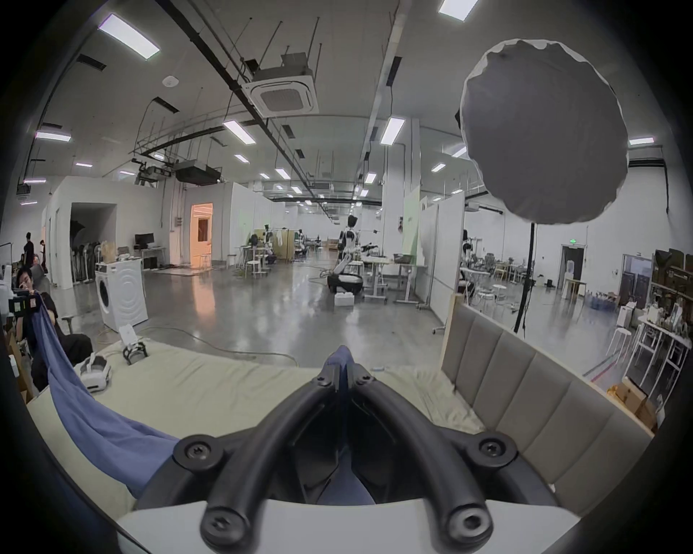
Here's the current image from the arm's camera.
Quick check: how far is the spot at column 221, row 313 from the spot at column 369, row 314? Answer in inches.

Approx. 89.4 in

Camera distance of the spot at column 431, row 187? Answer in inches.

Approx. 254.4 in

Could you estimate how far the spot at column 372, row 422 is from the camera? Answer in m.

Approx. 0.070 m

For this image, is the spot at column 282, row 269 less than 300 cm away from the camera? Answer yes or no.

No

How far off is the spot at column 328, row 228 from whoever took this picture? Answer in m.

Approx. 6.784 m

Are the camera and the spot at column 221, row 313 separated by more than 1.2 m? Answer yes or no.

Yes

